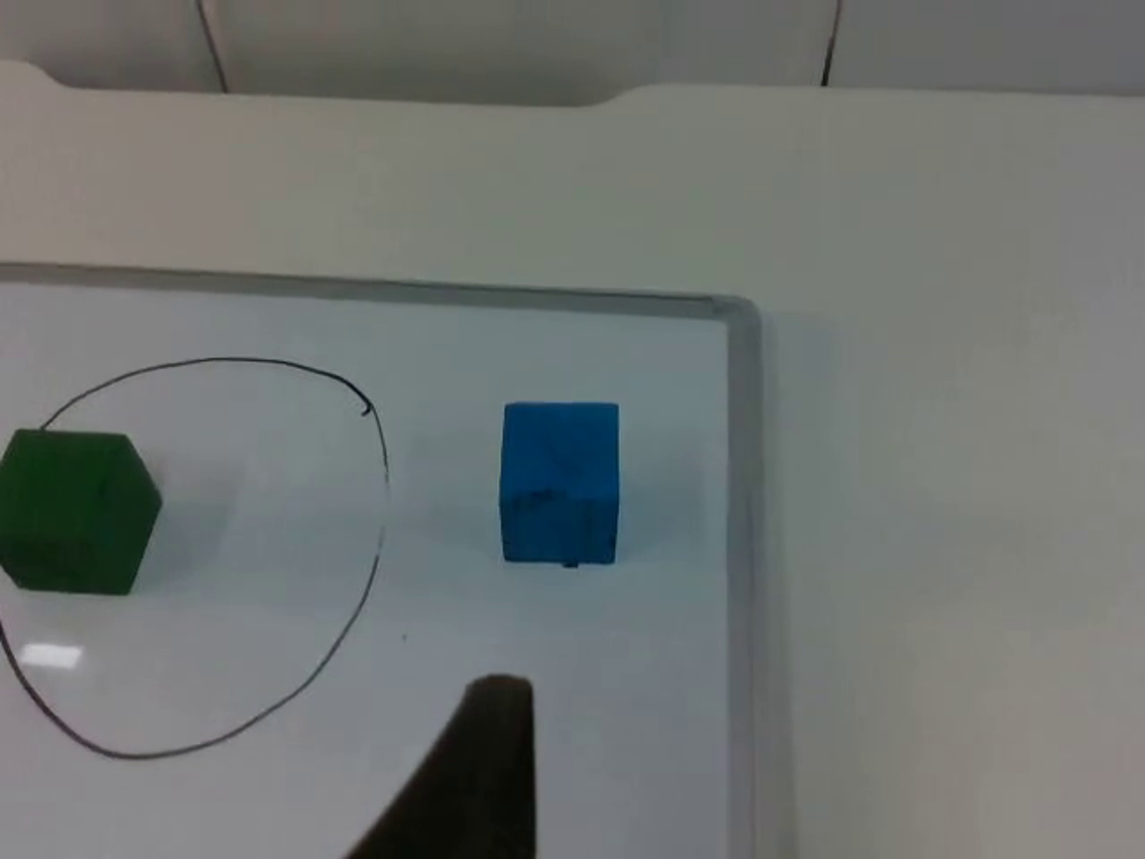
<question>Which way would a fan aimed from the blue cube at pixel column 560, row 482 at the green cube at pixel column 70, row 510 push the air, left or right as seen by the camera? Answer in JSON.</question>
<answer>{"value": "left"}</answer>
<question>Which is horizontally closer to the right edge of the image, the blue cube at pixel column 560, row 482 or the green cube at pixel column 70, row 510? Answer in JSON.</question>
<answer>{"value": "the blue cube"}</answer>
